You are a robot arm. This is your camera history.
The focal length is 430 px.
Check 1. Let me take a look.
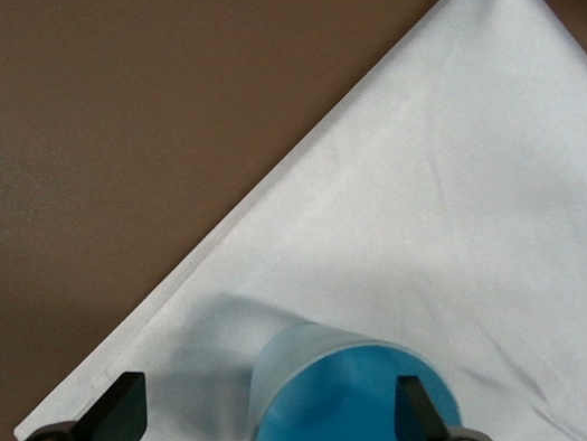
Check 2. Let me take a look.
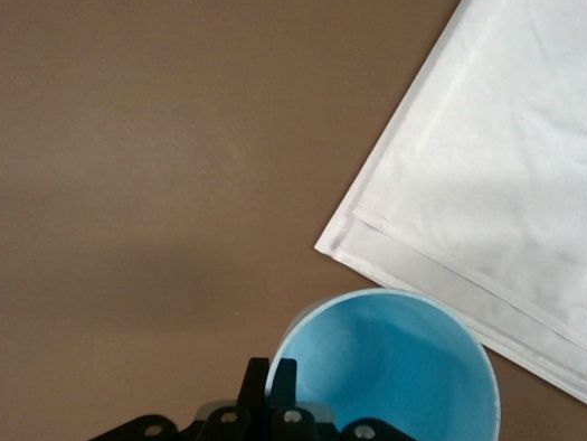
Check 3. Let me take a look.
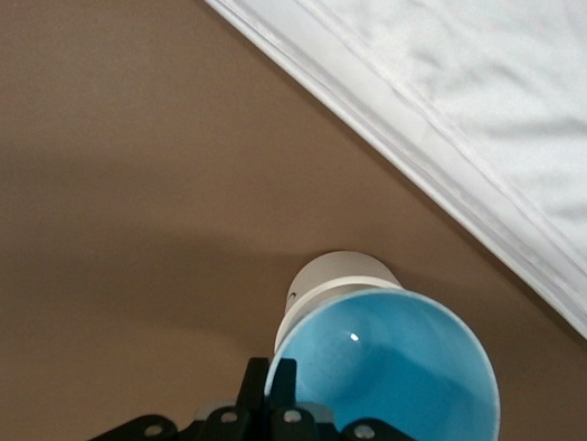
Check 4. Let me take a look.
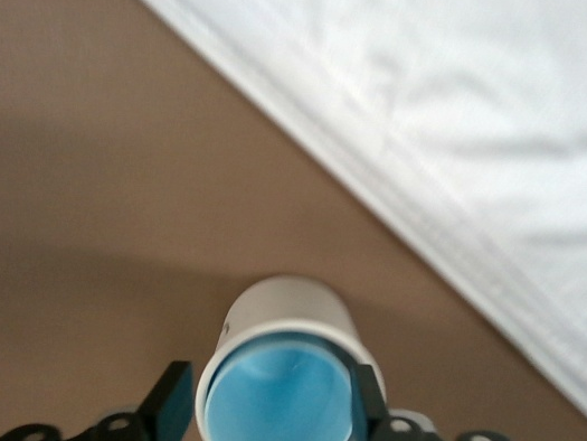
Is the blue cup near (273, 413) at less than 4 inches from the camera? no
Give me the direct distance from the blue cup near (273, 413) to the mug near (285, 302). 2.9 inches
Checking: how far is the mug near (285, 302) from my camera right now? 9.4 inches
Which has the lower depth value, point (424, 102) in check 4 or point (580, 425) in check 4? point (424, 102) in check 4
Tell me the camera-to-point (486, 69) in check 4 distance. 10.5 inches
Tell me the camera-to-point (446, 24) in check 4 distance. 10.3 inches
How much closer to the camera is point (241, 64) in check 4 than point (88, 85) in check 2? 4.0 inches
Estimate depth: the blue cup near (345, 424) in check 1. 8.2 inches
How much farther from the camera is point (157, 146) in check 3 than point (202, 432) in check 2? 8.2 inches
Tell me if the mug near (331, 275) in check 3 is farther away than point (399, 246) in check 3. no
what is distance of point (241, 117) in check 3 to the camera 12.3 inches
